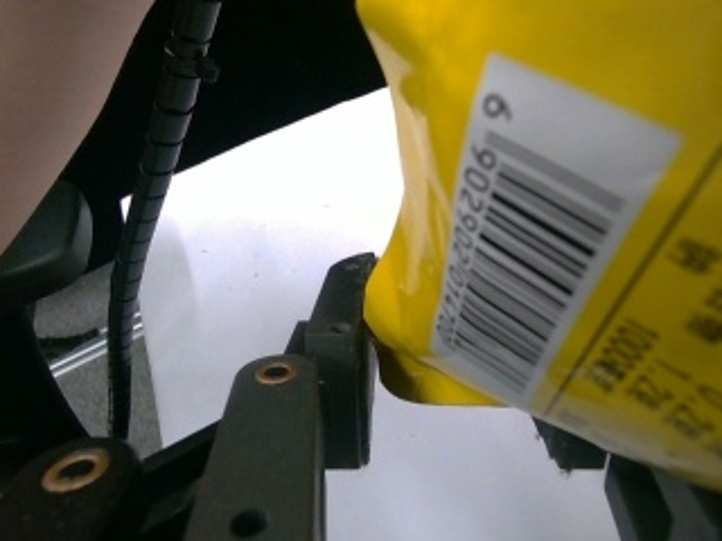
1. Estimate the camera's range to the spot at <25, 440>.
approximately 30.5 cm
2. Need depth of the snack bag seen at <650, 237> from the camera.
approximately 4.0 cm
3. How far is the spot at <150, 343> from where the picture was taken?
approximately 26.9 cm
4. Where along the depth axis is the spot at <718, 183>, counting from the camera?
approximately 3.5 cm
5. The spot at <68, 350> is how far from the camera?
approximately 113.2 cm
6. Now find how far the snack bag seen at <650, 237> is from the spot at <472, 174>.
approximately 1.8 cm
